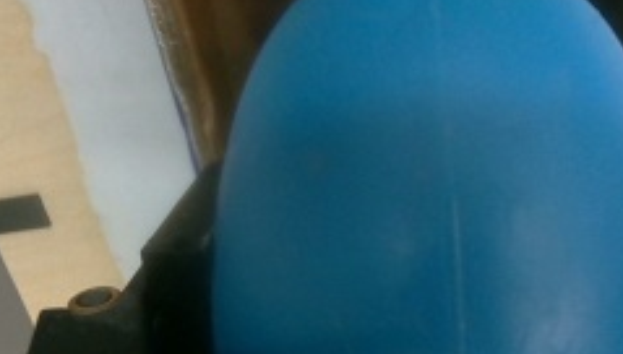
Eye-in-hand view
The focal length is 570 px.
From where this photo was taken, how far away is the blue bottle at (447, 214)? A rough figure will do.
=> around 0.06 m
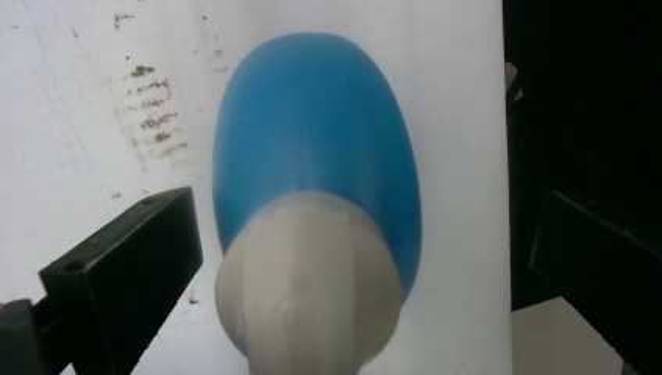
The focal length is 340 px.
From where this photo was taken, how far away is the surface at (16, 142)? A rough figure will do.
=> around 0.24 m
